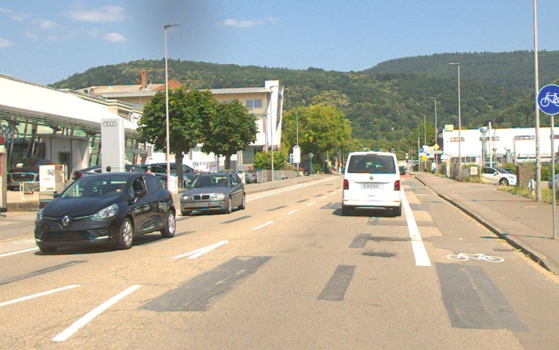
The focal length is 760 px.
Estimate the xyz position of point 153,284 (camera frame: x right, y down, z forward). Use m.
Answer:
(-1.66, 1.37, 10.20)

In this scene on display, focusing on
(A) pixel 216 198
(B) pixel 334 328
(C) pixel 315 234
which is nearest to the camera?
(B) pixel 334 328

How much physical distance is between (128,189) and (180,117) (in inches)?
1221

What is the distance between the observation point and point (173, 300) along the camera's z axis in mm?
9016

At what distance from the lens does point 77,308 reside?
8585mm

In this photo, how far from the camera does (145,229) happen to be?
51.0ft

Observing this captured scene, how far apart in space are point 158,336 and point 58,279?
4069mm

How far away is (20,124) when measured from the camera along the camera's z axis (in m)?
41.3

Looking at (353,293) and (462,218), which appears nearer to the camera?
(353,293)

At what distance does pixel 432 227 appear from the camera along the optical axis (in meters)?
19.8

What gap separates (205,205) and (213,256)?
43.8 feet

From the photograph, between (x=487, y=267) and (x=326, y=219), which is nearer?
(x=487, y=267)

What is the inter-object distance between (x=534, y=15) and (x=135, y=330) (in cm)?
2445

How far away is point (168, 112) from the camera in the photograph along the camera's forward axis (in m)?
42.8

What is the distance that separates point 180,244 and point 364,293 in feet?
22.2

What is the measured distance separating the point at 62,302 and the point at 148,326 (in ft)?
5.54

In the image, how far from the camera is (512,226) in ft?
60.5

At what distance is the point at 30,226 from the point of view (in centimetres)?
2306

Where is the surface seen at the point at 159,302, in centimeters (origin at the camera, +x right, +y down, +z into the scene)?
(-139, 141, 895)

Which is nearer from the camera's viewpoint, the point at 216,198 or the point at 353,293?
the point at 353,293

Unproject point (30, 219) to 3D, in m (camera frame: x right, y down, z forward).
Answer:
(-8.24, 1.41, 25.76)

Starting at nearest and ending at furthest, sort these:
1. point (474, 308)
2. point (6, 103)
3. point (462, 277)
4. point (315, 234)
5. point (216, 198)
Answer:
point (474, 308), point (462, 277), point (315, 234), point (216, 198), point (6, 103)

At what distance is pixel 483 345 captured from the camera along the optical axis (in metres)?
6.94
